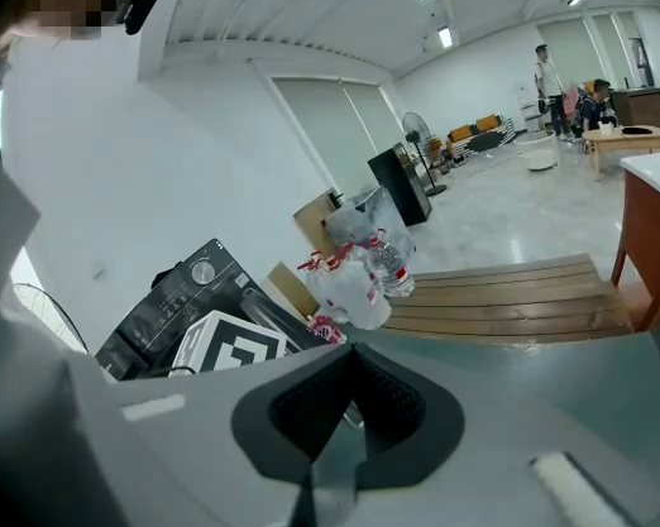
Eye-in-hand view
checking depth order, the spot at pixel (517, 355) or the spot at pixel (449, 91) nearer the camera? spot at pixel (517, 355)
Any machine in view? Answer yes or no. Yes
